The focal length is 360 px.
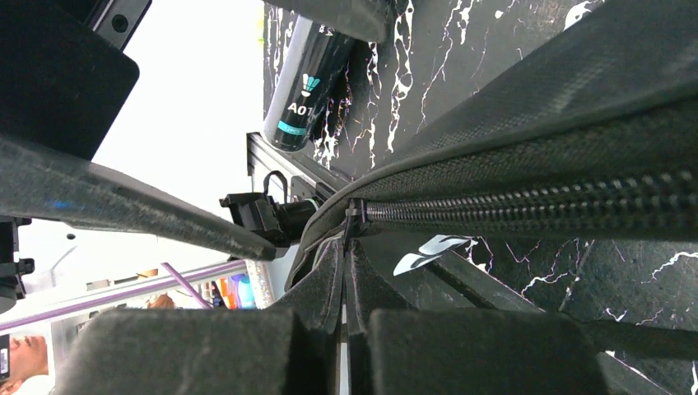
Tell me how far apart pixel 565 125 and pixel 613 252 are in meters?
0.207

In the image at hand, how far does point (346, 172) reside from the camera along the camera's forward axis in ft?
1.519

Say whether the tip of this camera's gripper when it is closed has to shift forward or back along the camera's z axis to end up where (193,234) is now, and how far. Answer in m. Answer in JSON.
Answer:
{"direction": "back", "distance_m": 0.062}

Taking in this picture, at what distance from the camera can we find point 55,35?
10.0 cm

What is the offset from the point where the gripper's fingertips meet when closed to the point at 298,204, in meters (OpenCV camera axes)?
(-0.072, -0.015, 0.366)

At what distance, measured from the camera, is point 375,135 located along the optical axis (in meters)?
0.400

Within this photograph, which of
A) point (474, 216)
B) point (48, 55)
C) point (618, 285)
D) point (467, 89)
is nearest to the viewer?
point (474, 216)

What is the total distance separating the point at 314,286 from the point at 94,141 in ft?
0.309

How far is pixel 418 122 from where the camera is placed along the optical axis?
34.0 cm

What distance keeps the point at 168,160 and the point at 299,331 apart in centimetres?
74.4

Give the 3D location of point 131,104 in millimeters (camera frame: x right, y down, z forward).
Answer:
(-383, -169, 619)

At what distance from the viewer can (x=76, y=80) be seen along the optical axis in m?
0.109

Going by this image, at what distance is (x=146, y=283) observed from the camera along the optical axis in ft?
2.533

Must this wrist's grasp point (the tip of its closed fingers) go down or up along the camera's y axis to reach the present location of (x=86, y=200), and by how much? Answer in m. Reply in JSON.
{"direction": "up", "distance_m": 0.020}

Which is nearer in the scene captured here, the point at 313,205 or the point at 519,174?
the point at 519,174

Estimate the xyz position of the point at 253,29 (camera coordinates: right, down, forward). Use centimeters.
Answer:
(-18.2, -32.7, 67.2)

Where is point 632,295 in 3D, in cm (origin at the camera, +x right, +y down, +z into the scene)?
(17.0, 5.7, 21.1)

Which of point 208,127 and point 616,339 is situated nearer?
point 616,339

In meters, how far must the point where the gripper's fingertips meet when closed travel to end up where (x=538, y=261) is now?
0.180

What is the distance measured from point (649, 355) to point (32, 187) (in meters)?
0.294

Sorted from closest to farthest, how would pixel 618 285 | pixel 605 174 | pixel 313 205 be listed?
pixel 605 174 < pixel 618 285 < pixel 313 205

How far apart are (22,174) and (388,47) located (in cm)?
34.2

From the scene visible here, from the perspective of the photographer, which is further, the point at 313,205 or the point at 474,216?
the point at 313,205

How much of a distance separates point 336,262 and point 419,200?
0.116 feet

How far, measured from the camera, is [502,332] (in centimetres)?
3.2

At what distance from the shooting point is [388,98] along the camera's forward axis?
0.373 metres

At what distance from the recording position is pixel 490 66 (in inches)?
10.56
